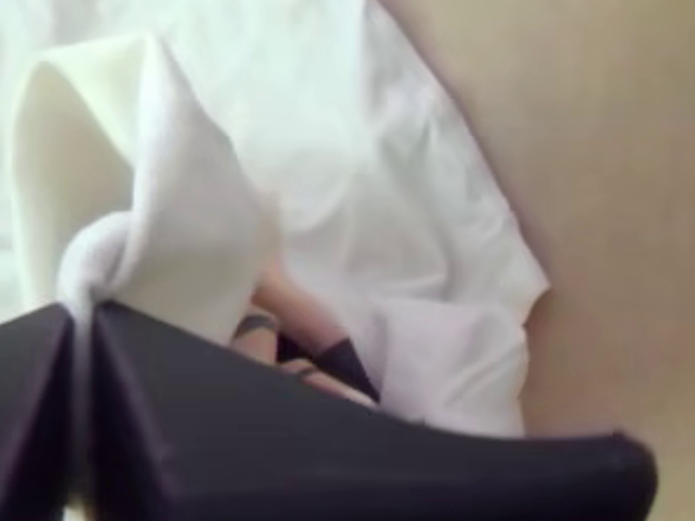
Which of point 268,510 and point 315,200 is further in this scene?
point 315,200

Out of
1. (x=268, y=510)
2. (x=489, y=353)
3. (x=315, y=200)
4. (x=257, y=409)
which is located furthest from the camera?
(x=315, y=200)

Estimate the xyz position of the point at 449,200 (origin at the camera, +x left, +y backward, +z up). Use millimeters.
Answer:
(-37, -286, 20)

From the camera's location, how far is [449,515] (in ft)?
0.143

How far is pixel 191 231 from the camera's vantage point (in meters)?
0.123

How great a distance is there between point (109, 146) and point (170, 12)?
0.796ft

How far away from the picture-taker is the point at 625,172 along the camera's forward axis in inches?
11.18

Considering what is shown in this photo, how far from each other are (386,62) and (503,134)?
0.053 m

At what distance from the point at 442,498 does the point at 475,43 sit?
288 mm

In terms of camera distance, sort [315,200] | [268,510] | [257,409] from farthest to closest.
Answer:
1. [315,200]
2. [257,409]
3. [268,510]

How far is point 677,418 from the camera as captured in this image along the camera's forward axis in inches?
10.49

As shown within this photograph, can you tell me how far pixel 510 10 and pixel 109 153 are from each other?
219 mm

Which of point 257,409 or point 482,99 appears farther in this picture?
point 482,99

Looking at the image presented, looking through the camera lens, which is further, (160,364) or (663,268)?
(663,268)

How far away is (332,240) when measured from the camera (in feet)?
0.935

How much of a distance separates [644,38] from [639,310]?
0.098 m

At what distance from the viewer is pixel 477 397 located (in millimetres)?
254

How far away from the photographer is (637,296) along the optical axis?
277mm

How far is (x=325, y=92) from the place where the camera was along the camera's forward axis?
306 mm

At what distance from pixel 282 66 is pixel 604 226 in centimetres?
14.2

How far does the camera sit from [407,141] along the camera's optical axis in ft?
0.953

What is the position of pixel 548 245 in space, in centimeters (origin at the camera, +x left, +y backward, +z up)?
(-7.5, -29.3, 0.3)

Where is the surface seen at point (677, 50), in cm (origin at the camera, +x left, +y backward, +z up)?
(-12.8, -27.9, 7.0)
